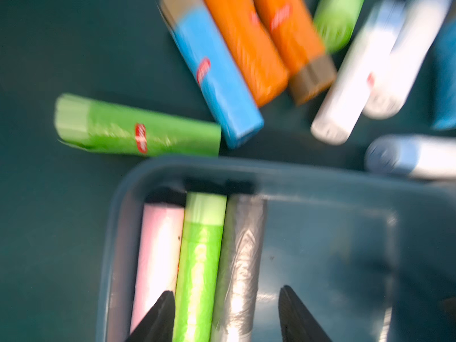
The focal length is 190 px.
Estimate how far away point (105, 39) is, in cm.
20.7
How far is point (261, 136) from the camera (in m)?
0.234
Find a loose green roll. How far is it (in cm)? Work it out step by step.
Location: (136, 133)
Edge pixels: (131, 153), (140, 109)
Span in the image = sqrt((140 - 131)^2 + (153 - 109)^2) = 45 px
True span ≈ 4.0 cm
Depth = focal length * true span / span in the image = 190 * 4.0 / 45 = 16.9 cm
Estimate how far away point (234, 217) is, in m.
0.186
